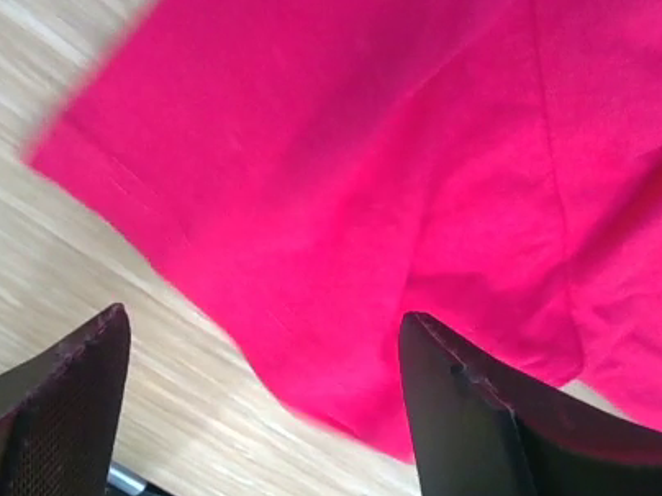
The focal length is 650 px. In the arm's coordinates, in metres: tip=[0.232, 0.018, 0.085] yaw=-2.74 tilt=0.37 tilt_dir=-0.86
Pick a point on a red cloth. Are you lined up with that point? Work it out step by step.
Red cloth: pixel (413, 95)
Going straight down, the gripper lands at: (297, 188)
Offset right in the picture: about 0.035 m
Offset up in the picture: about 0.033 m
Picture right, in the arm's axes = (cos(yaw), sin(yaw)) = (cos(-2.74), sin(-2.74)) = (-0.920, -0.391)
Picture up, in the arm's axes = (-sin(yaw), cos(yaw)) = (0.391, -0.920)
Move = offset right * picture right + offset up * picture up = 0.035 * (-0.920, -0.391) + 0.033 * (0.391, -0.920) = (-0.019, -0.044) m
Target = tip + move = (0.232, 0.018) + (-0.019, -0.044) = (0.213, -0.026) m
Length of the move = sqrt((-0.019)^2 + (-0.044)^2) = 0.048 m
Lined up (within 0.02 m)? 0.048 >= 0.02, so no
